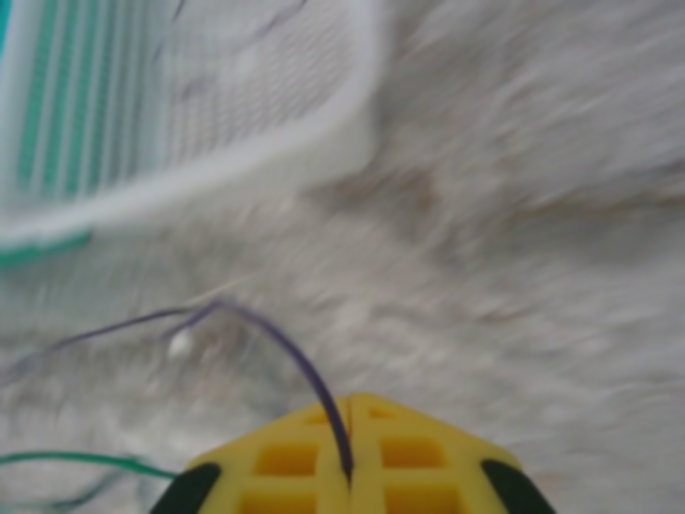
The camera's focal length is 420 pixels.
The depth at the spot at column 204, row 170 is 18.4 centimetres.
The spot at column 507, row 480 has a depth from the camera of 5.8 centimetres.
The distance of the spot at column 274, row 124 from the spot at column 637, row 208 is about 23.2 centimetres.
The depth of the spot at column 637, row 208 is 20.5 centimetres.
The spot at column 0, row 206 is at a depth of 25.1 centimetres.
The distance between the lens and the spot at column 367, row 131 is 23.0 centimetres.
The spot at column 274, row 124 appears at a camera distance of 30.5 centimetres.
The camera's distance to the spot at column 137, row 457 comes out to 28.8 centimetres.
